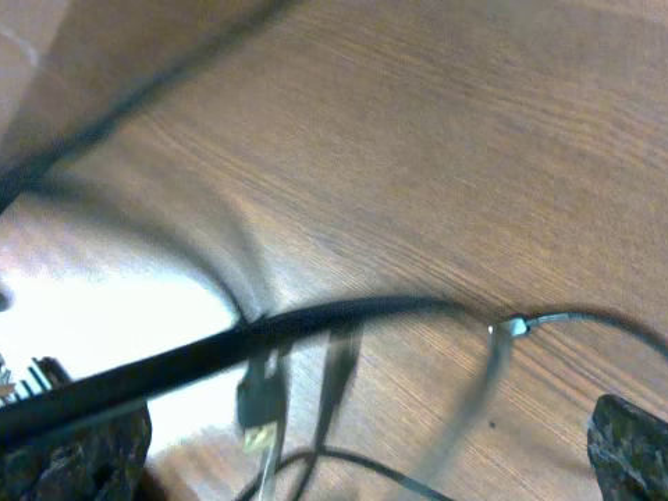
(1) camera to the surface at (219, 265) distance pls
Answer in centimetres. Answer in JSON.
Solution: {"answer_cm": 49}
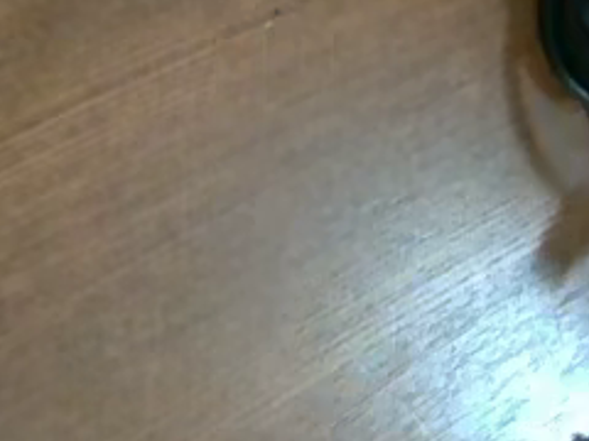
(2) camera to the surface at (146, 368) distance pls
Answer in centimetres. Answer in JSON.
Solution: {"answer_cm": 23}
